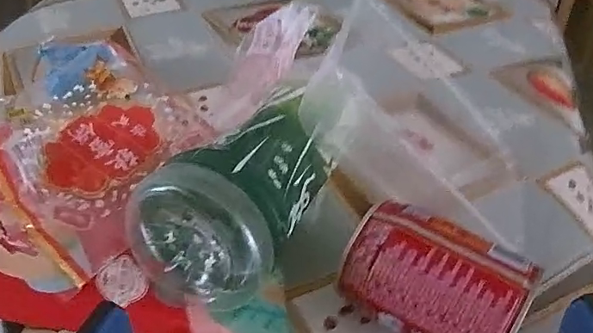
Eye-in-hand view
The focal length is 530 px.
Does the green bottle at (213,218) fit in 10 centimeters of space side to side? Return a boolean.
True
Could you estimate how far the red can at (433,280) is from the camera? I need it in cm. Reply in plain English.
Its depth is about 23.7 centimeters.
